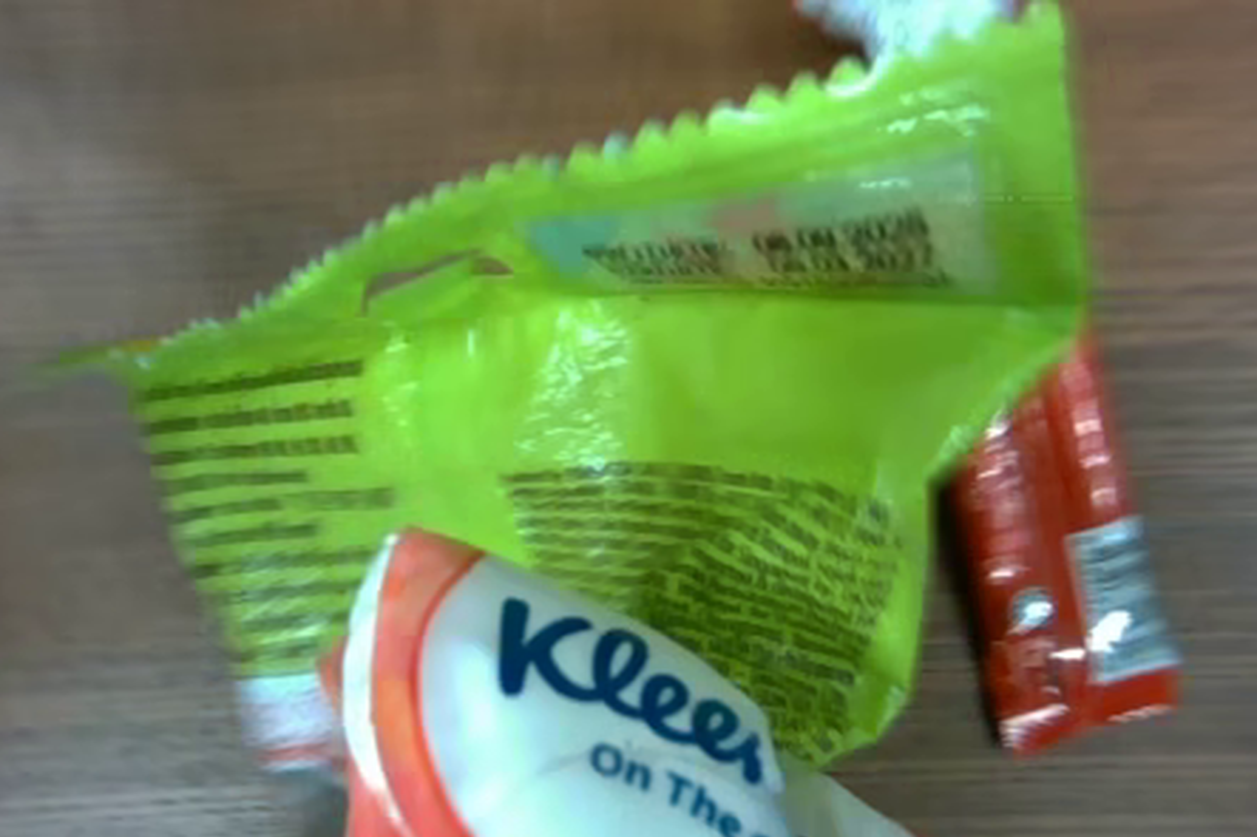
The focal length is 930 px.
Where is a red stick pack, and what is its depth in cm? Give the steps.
Location: (1079, 668)
Opposite edges: (971, 569), (1138, 523)
Span in the image = √((1138 − 971)² + (569 − 523)²) = 173 px
Real span ≈ 3.2 cm
Depth = focal length × real span / span in the image = 930 × 3.2 / 173 = 17.2 cm
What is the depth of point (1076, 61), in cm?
16.8
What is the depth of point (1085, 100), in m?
0.17
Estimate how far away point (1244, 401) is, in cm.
17.5
